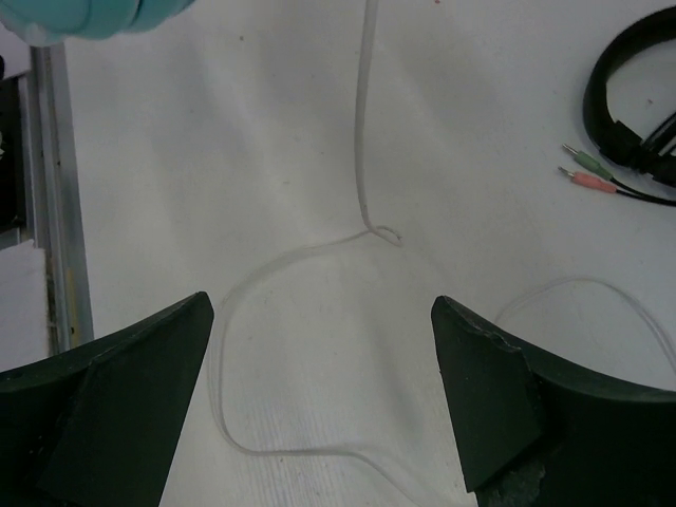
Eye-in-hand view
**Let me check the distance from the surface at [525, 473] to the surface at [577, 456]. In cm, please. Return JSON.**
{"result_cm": 2.0}

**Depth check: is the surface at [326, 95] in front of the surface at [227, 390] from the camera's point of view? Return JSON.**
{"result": false}

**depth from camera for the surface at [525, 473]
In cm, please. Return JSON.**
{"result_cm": 8.0}

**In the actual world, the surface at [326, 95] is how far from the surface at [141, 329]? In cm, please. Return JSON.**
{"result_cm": 35.9}

